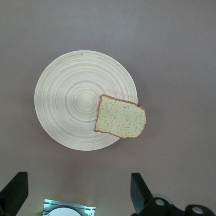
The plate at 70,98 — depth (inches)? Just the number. 21.1
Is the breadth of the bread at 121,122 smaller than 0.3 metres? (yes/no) yes
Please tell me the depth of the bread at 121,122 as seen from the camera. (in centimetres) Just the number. 51.2
